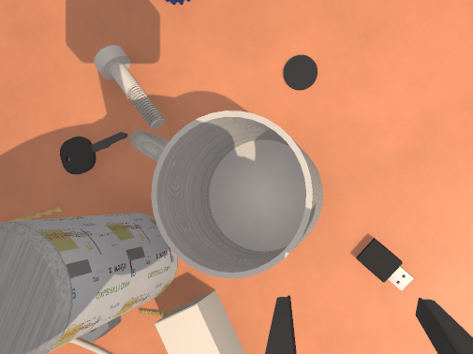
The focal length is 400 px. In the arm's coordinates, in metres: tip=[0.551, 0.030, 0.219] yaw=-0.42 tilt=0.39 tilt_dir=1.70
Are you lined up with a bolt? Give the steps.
Bolt: pixel (153, 313)
Going straight down, the gripper lands at: (350, 248)
Gap right in the picture ~ -0.143 m
Gap up in the picture ~ -0.055 m
Picture right, in the arm's axes = (cos(yaw), sin(yaw)) = (cos(-0.42), sin(-0.42)) = (0.913, -0.408)
Picture up, in the arm's axes = (-sin(yaw), cos(yaw)) = (0.408, 0.913)
Move = gap right * picture right + gap up * picture up = -0.143 * (0.913, -0.408) + (-0.055) * (0.408, 0.913) = (-0.153, 0.008) m
New position = tip + move = (0.551, 0.030) + (-0.153, 0.008) = (0.398, 0.038) m
Distance to move = sqrt((-0.153)**2 + 0.008**2) = 0.153 m
Lined up (within 0.02 m)? 0.153 >= 0.02, so no
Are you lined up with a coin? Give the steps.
Coin: pixel (300, 72)
Going straight down, the gripper lands at: (350, 248)
Gap right in the picture ~ -0.036 m
Gap up in the picture ~ 0.118 m
Picture right, in the arm's axes = (cos(yaw), sin(yaw)) = (cos(-0.42), sin(-0.42)) = (0.913, -0.408)
Picture up, in the arm's axes = (-sin(yaw), cos(yaw)) = (0.408, 0.913)
Move = gap right * picture right + gap up * picture up = -0.036 * (0.913, -0.408) + 0.118 * (0.408, 0.913) = (0.015, 0.122) m
New position = tip + move = (0.551, 0.030) + (0.015, 0.122) = (0.566, 0.152) m
Distance to move = sqrt(0.015**2 + 0.122**2) = 0.123 m
Lined up (within 0.02 m)? 0.123 >= 0.02, so no
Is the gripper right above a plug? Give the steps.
Plug: pixel (384, 264)
Going straight down, the gripper lands at: (350, 248)
Gap right in the picture ~ 0.022 m
Gap up in the picture ~ -0.009 m
Picture right, in the arm's axes = (cos(yaw), sin(yaw)) = (cos(-0.42), sin(-0.42)) = (0.913, -0.408)
Picture up, in the arm's axes = (-sin(yaw), cos(yaw)) = (0.408, 0.913)
Move = gap right * picture right + gap up * picture up = 0.022 * (0.913, -0.408) + (-0.009) * (0.408, 0.913) = (0.016, -0.017) m
New position = tip + move = (0.551, 0.030) + (0.016, -0.017) = (0.567, 0.013) m
Distance to move = sqrt(0.016**2 + (-0.017)**2) = 0.023 m
Lined up (within 0.02 m)? 0.023 >= 0.02, so no
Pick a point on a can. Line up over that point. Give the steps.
Can: pixel (60, 279)
Going straight down, the gripper lands at: (350, 248)
Gap right in the picture ~ -0.126 m
Gap up in the picture ~ -0.004 m
Picture right, in the arm's axes = (cos(yaw), sin(yaw)) = (cos(-0.42), sin(-0.42)) = (0.913, -0.408)
Picture up, in the arm's axes = (-sin(yaw), cos(yaw)) = (0.408, 0.913)
Move = gap right * picture right + gap up * picture up = -0.126 * (0.913, -0.408) + (-0.004) * (0.408, 0.913) = (-0.117, 0.048) m
New position = tip + move = (0.551, 0.030) + (-0.117, 0.048) = (0.434, 0.078) m
Distance to move = sqrt((-0.117)**2 + 0.048**2) = 0.126 m
Lined up before the move (within 0.02 m)? 0.126 >= 0.02, so no
